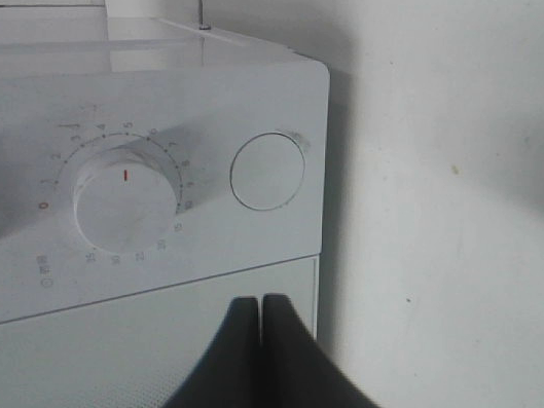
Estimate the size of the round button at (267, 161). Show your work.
Physical size ≈ 3.5 cm
Edges: (267, 133), (267, 210)
Size in pixels = 210 − 133 = 77 px
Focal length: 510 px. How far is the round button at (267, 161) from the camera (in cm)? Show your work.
Distance = focal length × physical size / size in pixels = 510 × 3.5 / 77 = 23.2 cm
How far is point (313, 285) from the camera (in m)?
0.25
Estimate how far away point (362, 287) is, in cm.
23.8
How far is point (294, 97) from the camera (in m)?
0.21
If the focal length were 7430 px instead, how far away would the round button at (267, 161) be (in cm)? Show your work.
Distance = focal length × physical size / size in pixels = 7430 × 3.5 / 77 = 337.7 cm
